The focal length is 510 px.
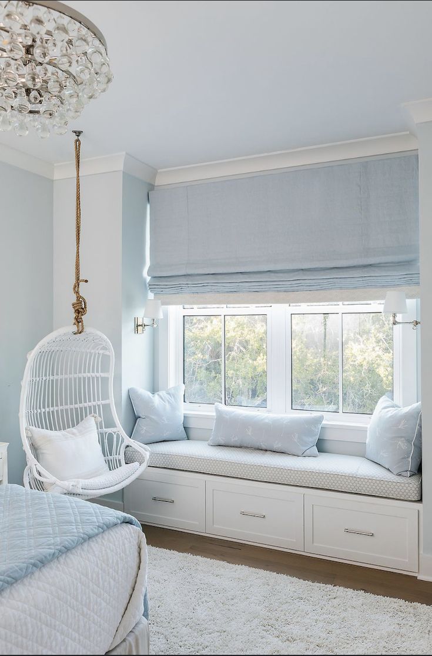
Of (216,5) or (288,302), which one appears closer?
(216,5)

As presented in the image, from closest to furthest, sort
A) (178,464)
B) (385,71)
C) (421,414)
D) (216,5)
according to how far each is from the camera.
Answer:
(216,5) < (385,71) < (421,414) < (178,464)

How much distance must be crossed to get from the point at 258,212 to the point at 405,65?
1.53 m

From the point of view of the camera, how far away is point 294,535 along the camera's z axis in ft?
10.8

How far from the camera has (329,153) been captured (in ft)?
11.8

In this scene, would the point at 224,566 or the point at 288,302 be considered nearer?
the point at 224,566

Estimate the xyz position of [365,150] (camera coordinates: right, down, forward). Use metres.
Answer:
(1.01, -1.21, 3.48)

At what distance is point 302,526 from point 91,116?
2850 mm

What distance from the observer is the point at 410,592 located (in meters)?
2.76

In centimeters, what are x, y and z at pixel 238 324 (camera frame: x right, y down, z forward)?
(18, -3, 414)

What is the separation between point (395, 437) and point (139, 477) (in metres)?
1.84

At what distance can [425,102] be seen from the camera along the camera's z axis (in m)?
2.87

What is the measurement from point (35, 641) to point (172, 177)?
3.40m

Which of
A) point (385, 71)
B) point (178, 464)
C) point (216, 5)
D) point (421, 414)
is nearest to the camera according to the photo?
point (216, 5)

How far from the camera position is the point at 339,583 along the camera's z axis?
2.86 meters

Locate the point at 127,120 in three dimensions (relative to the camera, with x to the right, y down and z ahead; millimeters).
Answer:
(-543, -1267, 3135)

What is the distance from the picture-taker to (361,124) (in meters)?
3.19

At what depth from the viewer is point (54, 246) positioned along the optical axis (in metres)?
4.11

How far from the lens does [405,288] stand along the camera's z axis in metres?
3.37

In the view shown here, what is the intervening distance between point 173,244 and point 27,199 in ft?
3.76

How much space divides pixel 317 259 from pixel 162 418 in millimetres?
1673

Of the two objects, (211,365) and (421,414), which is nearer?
(421,414)

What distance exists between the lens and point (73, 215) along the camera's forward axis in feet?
13.2
